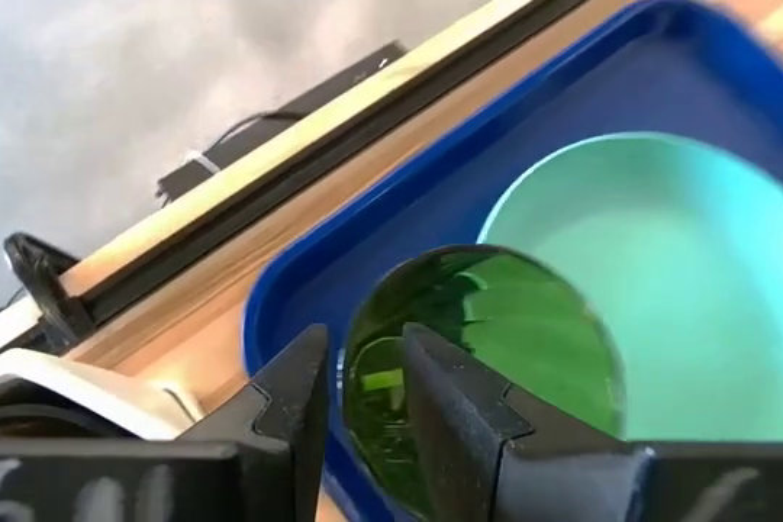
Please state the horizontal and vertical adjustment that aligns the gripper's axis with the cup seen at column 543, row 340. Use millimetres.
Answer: 63 mm to the right and 23 mm down.
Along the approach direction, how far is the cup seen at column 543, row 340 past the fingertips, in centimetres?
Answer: 4.6 cm.
